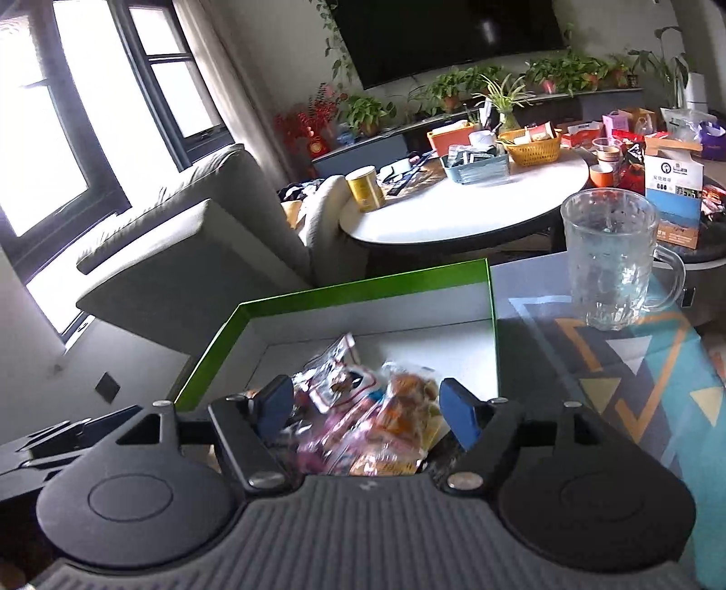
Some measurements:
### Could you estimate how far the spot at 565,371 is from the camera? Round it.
9 in or so.

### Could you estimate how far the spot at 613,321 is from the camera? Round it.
9 in or so.

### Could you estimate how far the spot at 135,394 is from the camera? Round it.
41 in or so.

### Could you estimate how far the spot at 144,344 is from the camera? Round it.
45 in or so.

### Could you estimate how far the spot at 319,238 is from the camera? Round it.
34 in or so.

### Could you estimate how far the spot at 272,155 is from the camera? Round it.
85 in or so.

